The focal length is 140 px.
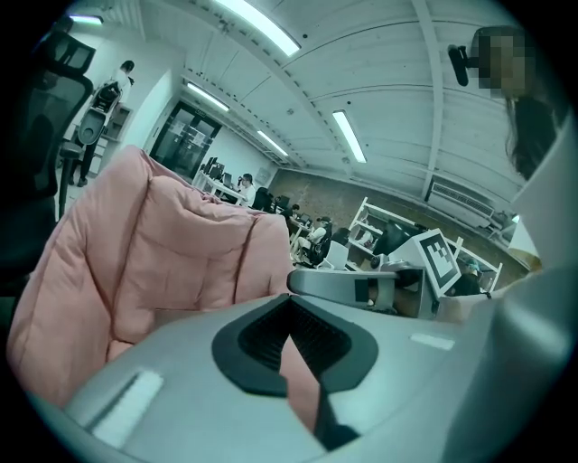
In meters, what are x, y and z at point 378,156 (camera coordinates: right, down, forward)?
(1.996, -1.646, 2.489)

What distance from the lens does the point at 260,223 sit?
52.1 centimetres

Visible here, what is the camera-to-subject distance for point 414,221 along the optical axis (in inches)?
102.44

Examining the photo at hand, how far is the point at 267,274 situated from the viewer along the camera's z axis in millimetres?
424

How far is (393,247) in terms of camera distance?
208.2 centimetres

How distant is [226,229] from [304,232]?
3.44 meters

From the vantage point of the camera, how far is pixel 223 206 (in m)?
0.45

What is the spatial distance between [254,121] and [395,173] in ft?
13.25

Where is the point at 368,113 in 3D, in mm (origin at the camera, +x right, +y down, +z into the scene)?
(1293, -1900, 1607)

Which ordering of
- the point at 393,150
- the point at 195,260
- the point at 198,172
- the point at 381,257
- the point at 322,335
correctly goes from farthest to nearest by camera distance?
1. the point at 198,172
2. the point at 393,150
3. the point at 195,260
4. the point at 381,257
5. the point at 322,335

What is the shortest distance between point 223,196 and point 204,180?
877 mm

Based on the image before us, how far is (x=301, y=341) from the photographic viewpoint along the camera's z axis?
0.09 m

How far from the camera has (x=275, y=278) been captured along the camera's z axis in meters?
0.42

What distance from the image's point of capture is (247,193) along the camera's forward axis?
2.63 metres

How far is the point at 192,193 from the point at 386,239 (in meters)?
2.82

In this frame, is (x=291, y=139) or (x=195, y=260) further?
(x=291, y=139)

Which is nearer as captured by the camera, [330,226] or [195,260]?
[195,260]

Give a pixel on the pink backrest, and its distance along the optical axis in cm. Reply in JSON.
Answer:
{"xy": [180, 253], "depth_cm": 34.0}
